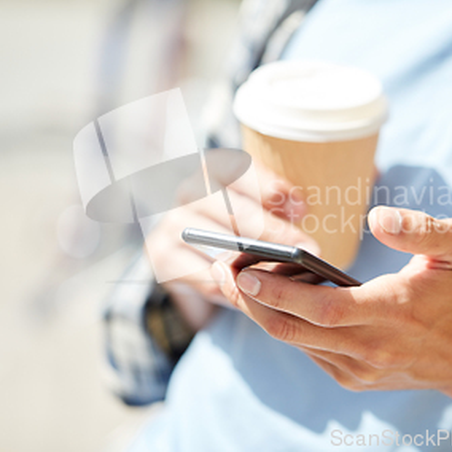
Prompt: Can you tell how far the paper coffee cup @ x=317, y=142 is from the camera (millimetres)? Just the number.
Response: 427

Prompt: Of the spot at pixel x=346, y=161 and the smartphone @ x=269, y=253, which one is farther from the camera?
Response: spot at pixel x=346, y=161

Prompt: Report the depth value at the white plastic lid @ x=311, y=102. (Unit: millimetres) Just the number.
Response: 444

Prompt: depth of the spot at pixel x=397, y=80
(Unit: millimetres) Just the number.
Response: 556

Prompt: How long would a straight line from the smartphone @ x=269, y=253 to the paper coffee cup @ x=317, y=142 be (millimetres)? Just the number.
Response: 84

